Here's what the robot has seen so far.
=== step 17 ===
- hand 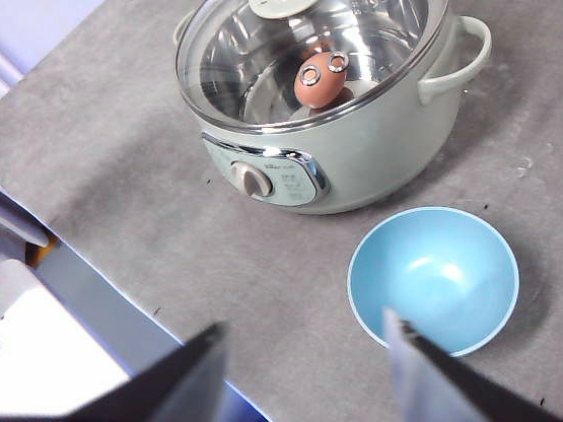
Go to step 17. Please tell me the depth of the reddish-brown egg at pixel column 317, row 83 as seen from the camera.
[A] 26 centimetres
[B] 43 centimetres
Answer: B
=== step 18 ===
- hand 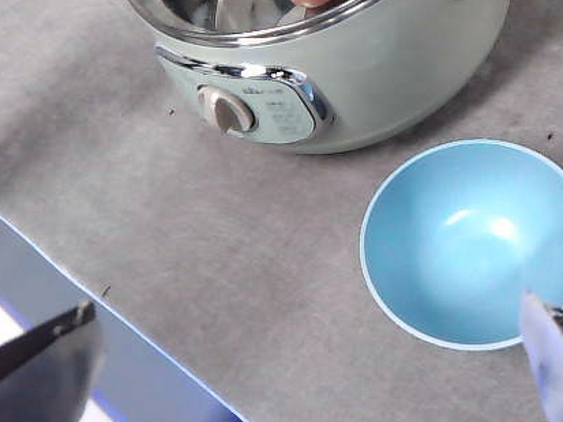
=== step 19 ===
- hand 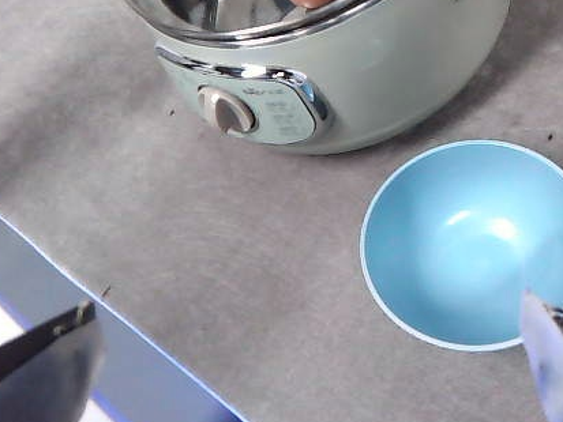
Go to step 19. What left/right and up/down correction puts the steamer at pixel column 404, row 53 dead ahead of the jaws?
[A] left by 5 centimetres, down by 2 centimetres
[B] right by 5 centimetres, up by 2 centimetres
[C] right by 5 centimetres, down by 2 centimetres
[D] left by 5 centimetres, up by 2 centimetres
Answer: B
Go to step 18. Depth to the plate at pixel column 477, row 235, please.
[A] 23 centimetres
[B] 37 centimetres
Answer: B
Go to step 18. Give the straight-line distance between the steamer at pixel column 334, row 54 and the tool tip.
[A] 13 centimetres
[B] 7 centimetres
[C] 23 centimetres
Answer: C
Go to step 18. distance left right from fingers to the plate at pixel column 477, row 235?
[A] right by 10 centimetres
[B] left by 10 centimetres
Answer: A
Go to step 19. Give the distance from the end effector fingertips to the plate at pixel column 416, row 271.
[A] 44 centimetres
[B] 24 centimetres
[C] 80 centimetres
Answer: B
